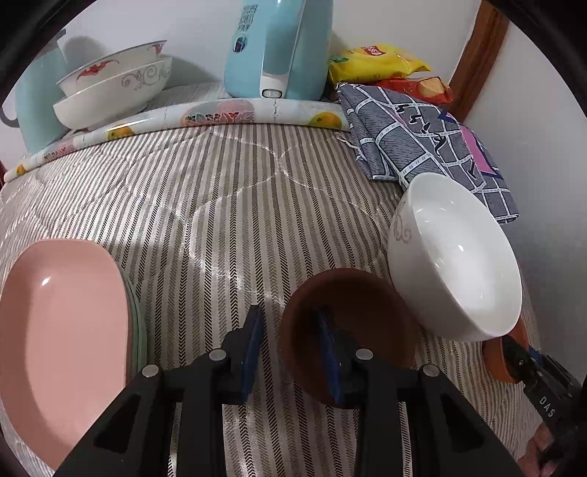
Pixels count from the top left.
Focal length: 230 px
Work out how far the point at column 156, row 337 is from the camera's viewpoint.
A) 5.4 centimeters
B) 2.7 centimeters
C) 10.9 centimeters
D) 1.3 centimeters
C
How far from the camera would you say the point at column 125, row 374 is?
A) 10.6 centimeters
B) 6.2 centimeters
B
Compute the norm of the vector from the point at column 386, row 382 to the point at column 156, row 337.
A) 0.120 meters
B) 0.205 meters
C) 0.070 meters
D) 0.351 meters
A
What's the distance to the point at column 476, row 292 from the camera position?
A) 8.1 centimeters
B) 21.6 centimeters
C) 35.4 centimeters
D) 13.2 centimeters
D
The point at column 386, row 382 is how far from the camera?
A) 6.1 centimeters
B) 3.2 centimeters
A
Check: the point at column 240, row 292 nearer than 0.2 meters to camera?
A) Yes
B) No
A
